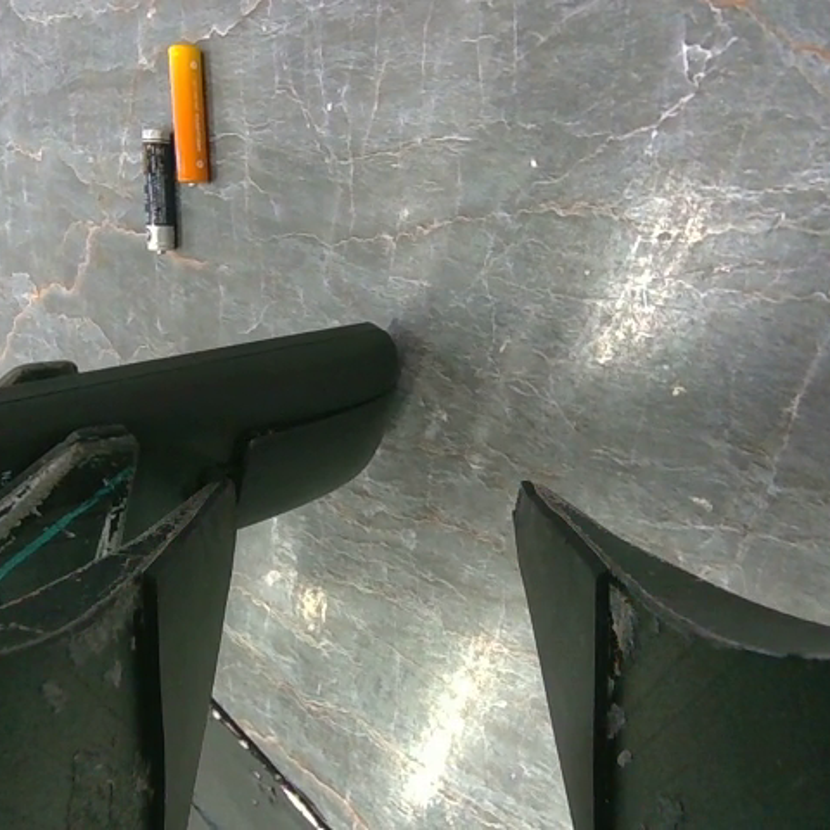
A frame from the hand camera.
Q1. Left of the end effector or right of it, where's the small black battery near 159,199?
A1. left

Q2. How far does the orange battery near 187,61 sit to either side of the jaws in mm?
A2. left: 60

